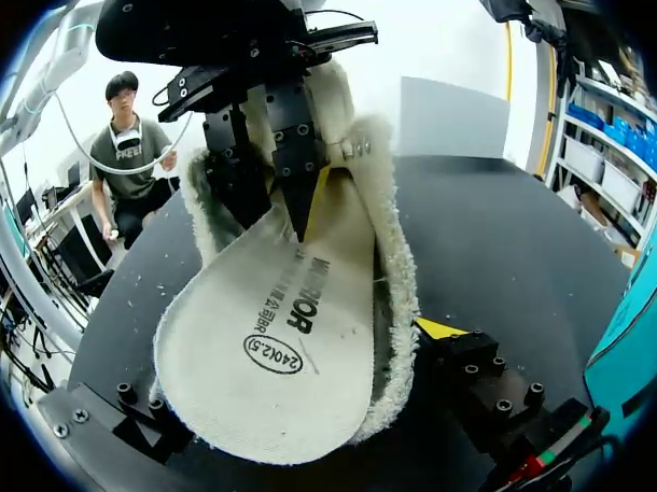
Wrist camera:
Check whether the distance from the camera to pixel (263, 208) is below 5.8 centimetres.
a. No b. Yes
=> a. No
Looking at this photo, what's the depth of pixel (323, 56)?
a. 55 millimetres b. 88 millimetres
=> b. 88 millimetres
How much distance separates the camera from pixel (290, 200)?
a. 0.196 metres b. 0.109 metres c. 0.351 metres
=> b. 0.109 metres
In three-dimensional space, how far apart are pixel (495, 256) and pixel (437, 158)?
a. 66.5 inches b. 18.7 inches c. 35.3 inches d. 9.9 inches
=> d. 9.9 inches
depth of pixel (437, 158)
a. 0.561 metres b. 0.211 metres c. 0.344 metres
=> c. 0.344 metres
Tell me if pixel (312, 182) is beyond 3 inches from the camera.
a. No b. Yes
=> b. Yes
